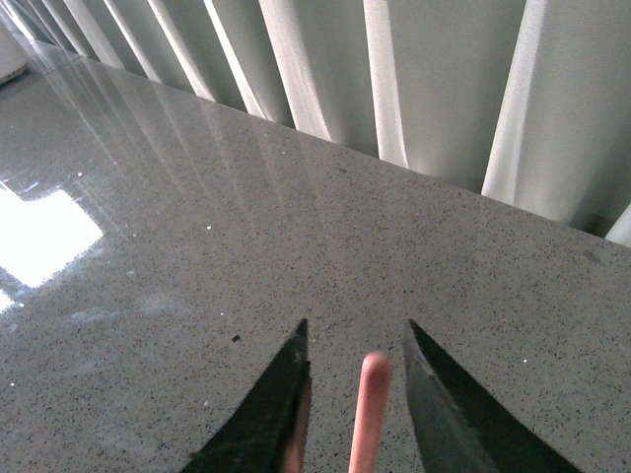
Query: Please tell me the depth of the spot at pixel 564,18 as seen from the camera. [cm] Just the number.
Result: 25.1
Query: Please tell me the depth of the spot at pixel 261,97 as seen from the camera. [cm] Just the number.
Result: 58.9
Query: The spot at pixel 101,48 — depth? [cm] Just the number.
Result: 92.2
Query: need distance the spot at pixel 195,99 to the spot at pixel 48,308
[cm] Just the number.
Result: 45.7
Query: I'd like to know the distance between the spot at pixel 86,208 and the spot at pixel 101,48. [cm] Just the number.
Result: 56.2
